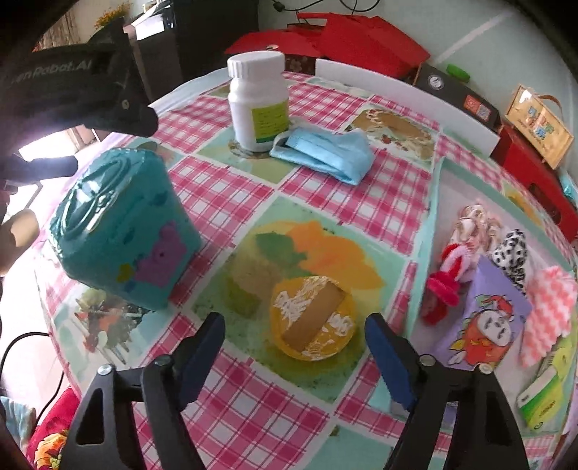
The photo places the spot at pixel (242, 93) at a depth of 15.3 cm.
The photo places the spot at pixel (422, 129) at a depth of 24.8 cm.
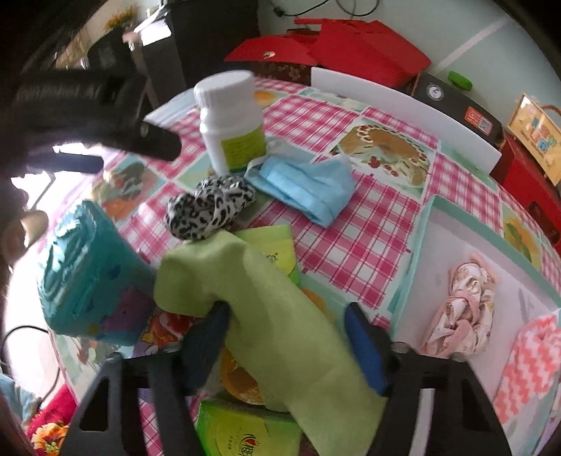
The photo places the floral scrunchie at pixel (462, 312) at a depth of 10.4 cm.
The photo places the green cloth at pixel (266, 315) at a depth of 10.4 cm.
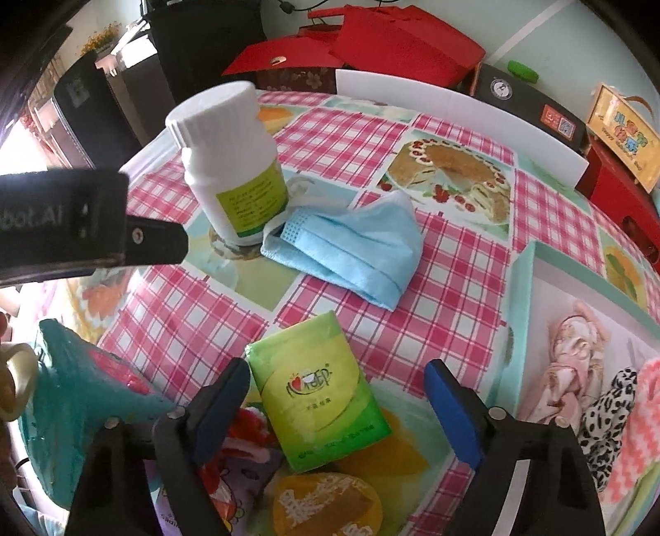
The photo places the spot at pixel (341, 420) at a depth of 9.4 cm.
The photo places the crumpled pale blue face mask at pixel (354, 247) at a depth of 13.3 cm.
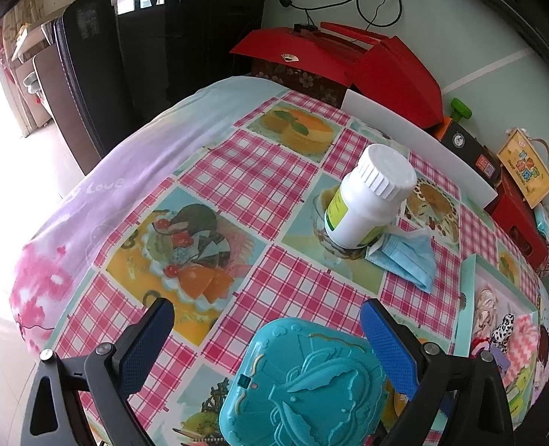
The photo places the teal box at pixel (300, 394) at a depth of 8.5 cm.
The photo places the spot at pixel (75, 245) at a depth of 17.5 cm.
